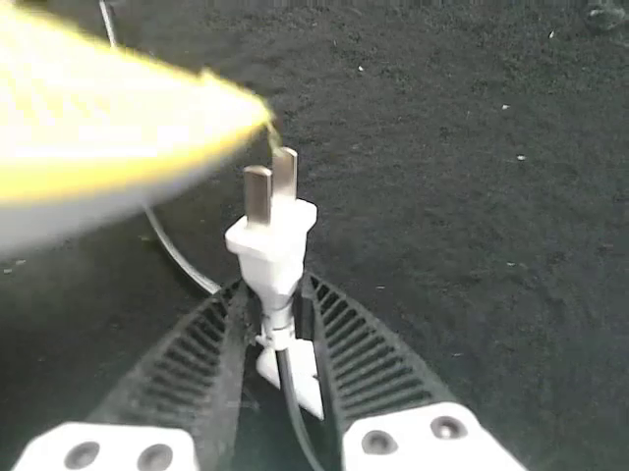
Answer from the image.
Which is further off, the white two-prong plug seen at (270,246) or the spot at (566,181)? The spot at (566,181).
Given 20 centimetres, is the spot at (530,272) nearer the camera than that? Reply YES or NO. YES.
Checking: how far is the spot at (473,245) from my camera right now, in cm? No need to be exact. 17 centimetres.
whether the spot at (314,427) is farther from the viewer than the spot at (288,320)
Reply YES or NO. YES.
